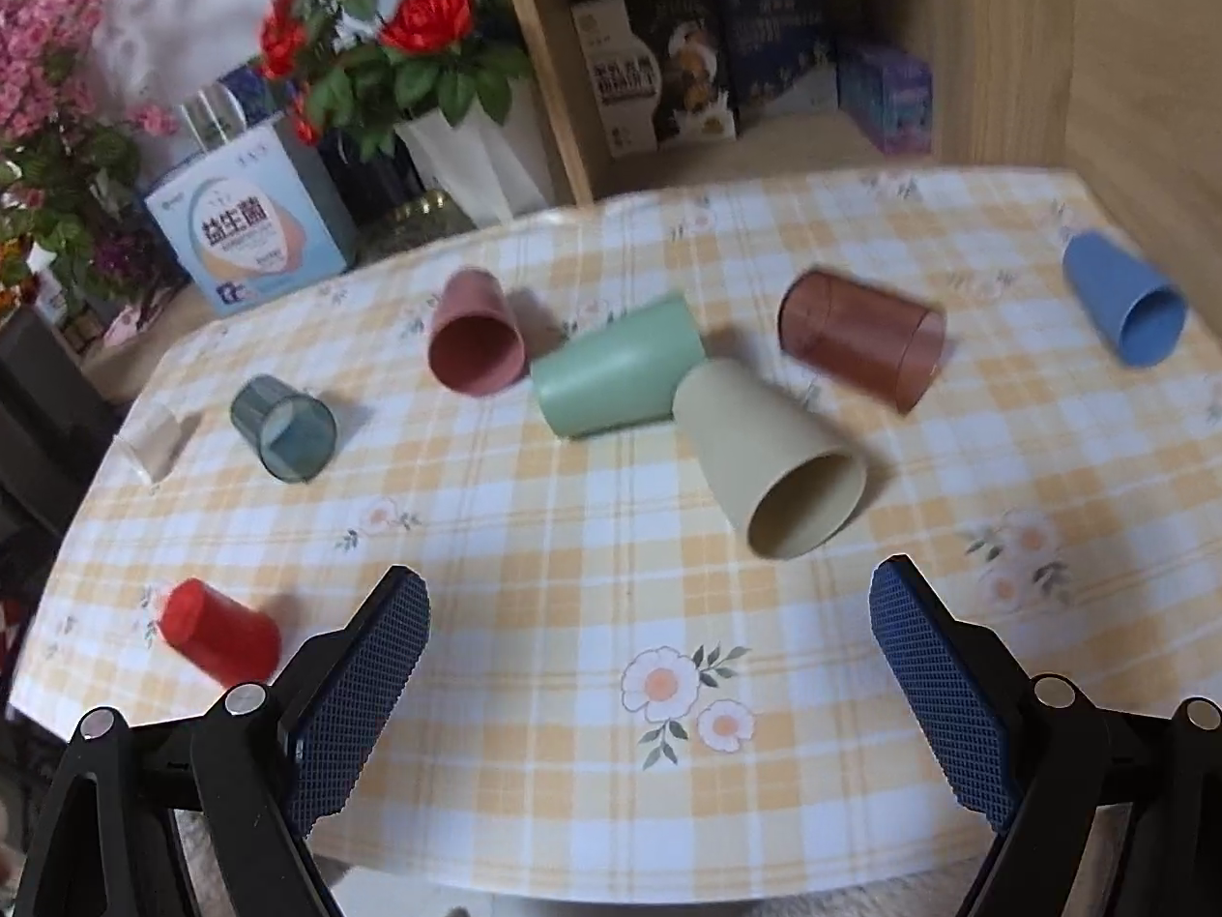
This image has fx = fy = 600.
Query: Suppose the blue cup at pixel [1123, 310] stays put and the beige cup at pixel [775, 470] is blown away from it. Would the beige cup at pixel [775, 470] drift to the right in the photo?
Result: no
Query: Explaining to a person looking back at the camera: is the blue cup at pixel [1123, 310] on their right or left relative to the beige cup at pixel [775, 470]?
Result: left
Query: Taking image rows numbered from the top, is the row of the beige cup at pixel [775, 470] minus the row of the blue cup at pixel [1123, 310] negative or positive?
Result: positive
Query: The brown translucent cup at pixel [862, 340] sits toward which compass direction, east or west, if this photo was taken with the camera level and looking south?
Result: west
